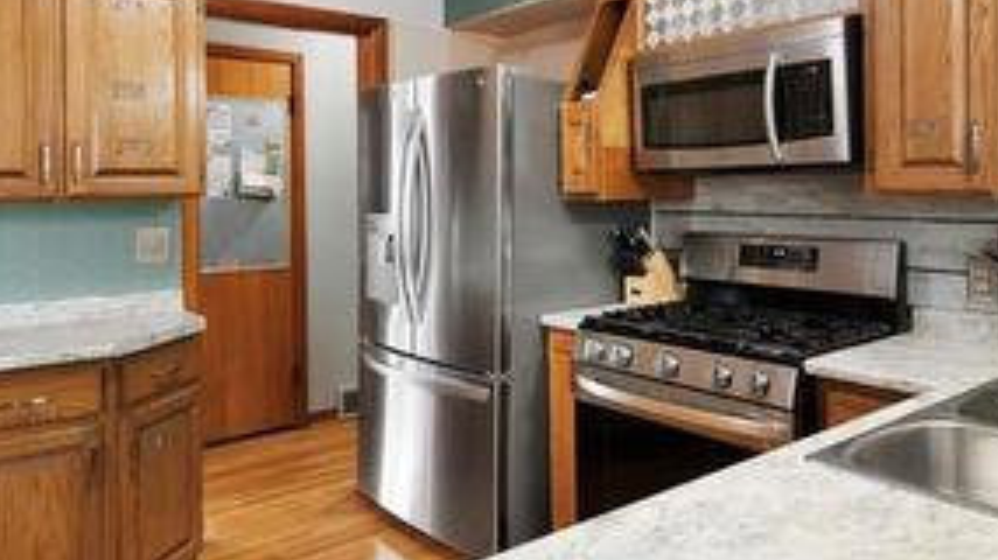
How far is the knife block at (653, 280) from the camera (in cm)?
286.3
